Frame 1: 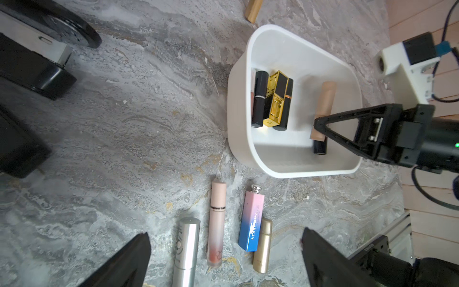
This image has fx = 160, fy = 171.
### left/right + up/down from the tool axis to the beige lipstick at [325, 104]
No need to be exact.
16 centimetres to the right and 3 centimetres up.

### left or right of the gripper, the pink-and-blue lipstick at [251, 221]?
Right.

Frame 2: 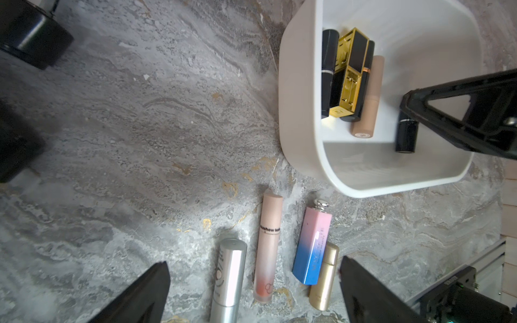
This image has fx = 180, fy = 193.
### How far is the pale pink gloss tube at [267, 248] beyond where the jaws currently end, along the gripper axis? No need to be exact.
About 5 centimetres.

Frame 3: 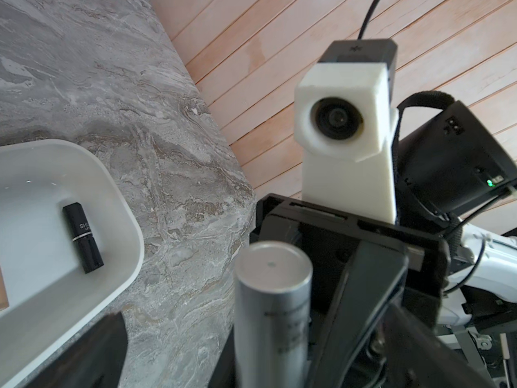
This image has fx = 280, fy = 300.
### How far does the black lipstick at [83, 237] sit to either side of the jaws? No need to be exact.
19 centimetres to the left.

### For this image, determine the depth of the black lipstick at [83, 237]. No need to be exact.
About 31 centimetres.

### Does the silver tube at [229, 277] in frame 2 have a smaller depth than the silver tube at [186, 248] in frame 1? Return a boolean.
True

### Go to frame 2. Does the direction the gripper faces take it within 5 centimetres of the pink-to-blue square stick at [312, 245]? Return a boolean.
False

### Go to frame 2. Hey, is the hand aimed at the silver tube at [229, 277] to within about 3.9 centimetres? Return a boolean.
False

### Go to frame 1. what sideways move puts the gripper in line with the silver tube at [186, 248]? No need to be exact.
4 centimetres to the left.

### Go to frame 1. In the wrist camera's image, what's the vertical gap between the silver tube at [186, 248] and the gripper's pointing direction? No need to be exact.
8 centimetres down.

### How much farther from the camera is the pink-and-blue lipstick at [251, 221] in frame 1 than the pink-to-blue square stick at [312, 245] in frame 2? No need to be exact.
3 centimetres.

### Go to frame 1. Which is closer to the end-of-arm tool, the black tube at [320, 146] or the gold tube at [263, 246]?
The gold tube.

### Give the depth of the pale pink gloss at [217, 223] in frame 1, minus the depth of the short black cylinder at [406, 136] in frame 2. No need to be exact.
-5 centimetres.

